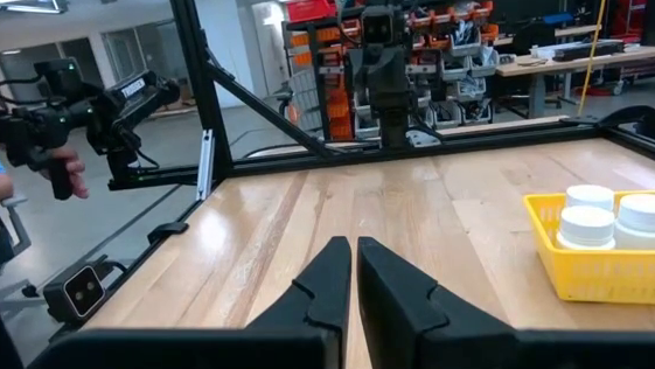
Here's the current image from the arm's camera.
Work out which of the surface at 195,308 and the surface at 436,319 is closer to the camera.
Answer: surface at 436,319
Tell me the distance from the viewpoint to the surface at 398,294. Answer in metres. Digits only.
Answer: 0.070
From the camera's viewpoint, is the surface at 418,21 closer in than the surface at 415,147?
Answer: nope
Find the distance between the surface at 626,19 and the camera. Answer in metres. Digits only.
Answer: 3.196
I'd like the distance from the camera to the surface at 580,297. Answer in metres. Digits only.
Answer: 0.321
